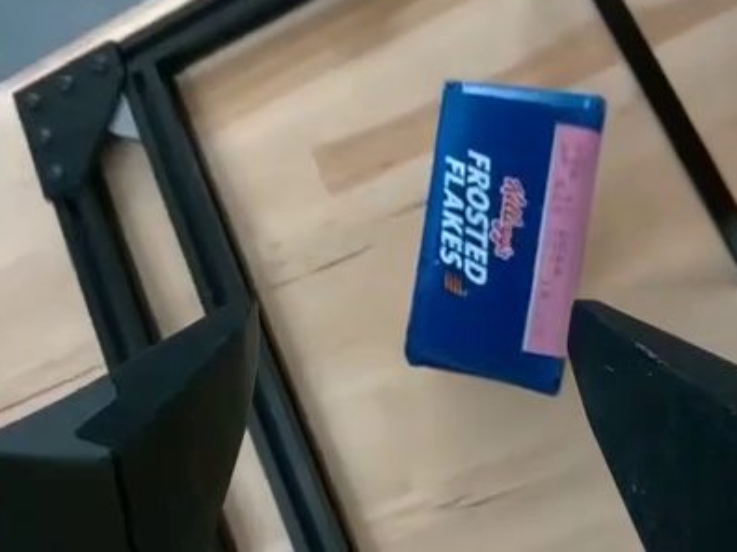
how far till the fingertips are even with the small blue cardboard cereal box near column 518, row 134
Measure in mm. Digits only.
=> 47
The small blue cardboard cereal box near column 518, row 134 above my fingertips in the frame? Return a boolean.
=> true
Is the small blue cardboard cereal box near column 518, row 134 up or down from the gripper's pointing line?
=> up
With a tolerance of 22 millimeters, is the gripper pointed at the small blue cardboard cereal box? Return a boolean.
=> false
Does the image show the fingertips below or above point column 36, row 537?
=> above
